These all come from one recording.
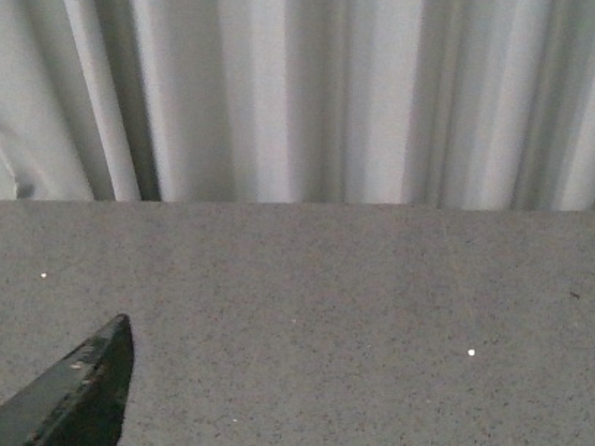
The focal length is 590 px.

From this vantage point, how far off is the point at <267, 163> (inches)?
Approx. 27.4 inches.
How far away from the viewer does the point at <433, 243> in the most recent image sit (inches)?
Approx. 24.4 inches.
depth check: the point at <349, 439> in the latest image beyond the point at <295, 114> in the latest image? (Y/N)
N.
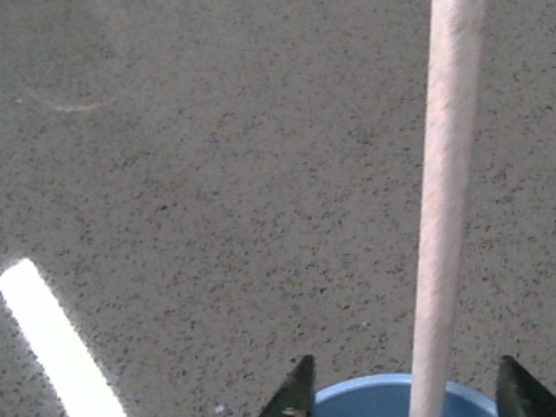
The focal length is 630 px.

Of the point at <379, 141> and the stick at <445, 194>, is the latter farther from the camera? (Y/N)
N.
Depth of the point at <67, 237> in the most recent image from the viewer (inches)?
Approx. 14.7 inches.
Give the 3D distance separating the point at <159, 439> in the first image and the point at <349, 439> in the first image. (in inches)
Approx. 5.3 inches.
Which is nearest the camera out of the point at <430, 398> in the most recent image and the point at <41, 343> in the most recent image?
The point at <430, 398> in the most recent image.
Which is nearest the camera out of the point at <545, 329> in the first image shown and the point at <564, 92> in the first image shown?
The point at <545, 329> in the first image shown.
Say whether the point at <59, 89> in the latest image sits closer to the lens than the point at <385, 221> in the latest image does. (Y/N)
N.
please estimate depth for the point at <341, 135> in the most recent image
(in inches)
Approx. 14.1 inches.
